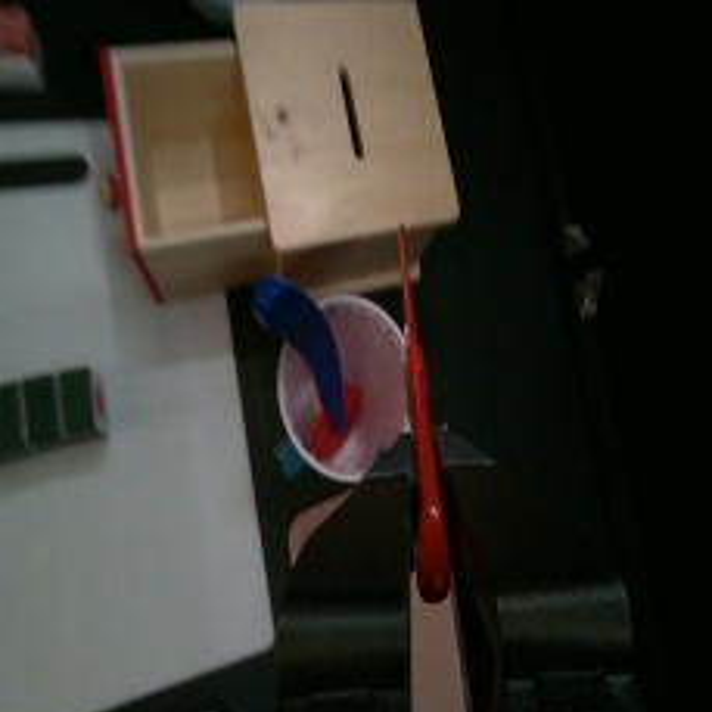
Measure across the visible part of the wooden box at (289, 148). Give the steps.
Physical span ≈ 23.6 cm
Edges: (120, 172), (440, 128)
Apparent span = sqrt((440 - 120)^2 + (172 - 128)^2) = 323 px
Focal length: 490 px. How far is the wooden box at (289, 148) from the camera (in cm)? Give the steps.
Distance = focal length * physical span / apparent span = 490 * 23.6 / 323 = 35.8 cm
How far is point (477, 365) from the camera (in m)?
0.495
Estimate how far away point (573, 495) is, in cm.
51.2
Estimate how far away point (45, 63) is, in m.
0.402
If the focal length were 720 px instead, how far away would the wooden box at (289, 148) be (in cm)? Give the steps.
Distance = focal length * physical span / apparent span = 720 * 23.6 / 323 = 52.6 cm
